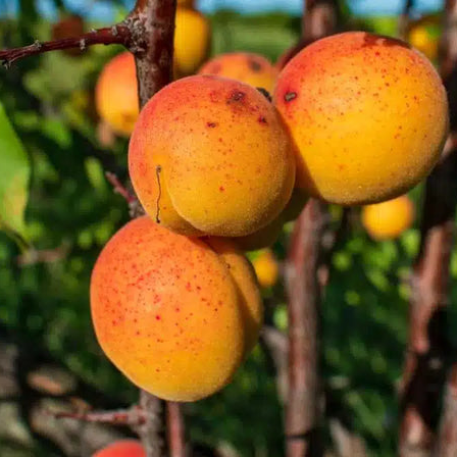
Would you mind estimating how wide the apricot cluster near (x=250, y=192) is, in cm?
Maybe 8.0 centimeters.
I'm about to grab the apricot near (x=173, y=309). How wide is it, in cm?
Around 4.4 centimeters across.
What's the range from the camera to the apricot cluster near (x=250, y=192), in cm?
Looks like 27.7 centimeters.
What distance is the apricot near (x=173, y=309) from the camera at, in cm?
Approximately 28.8 centimeters.
